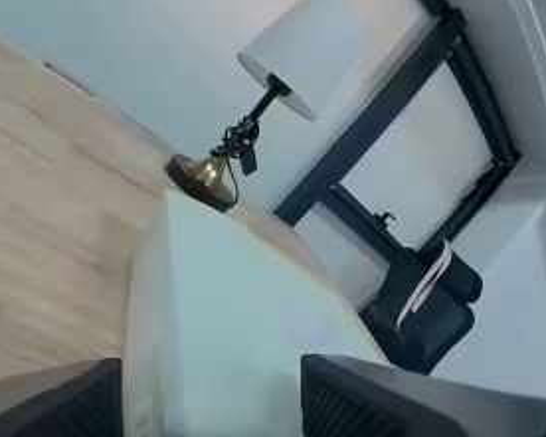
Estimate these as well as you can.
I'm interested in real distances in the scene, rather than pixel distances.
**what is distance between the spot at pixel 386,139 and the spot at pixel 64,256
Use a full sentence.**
The vector from the spot at pixel 386,139 to the spot at pixel 64,256 has a length of 1.233m.

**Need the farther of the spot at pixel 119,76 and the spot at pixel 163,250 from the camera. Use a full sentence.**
Of the spot at pixel 119,76 and the spot at pixel 163,250, the one with the larger depth is the spot at pixel 119,76.

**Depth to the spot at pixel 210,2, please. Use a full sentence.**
The spot at pixel 210,2 lies at roughly 0.776m from the camera.

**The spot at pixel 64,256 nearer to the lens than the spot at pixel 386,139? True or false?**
True.

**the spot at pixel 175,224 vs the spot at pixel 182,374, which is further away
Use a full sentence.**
Depth comparison of the spot at pixel 175,224 and the spot at pixel 182,374: the farther is the spot at pixel 175,224.

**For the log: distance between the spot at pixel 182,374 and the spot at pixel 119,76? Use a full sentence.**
As the crow flies, the spot at pixel 182,374 to the spot at pixel 119,76 is 0.950m.

